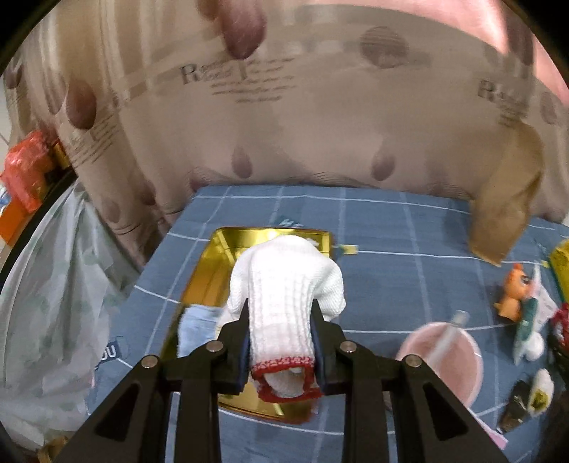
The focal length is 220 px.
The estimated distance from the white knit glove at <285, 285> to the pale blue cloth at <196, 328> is 7.1 in.
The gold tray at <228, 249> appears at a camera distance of 13.1 in.
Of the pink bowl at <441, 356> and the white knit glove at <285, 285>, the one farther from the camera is the pink bowl.
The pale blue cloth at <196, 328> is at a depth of 9.0 in.
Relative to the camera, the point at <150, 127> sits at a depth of 13.7 in.
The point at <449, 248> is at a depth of 11.3 in.
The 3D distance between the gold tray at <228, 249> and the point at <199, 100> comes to 11.5 in.
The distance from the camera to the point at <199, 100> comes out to 13.0 in.
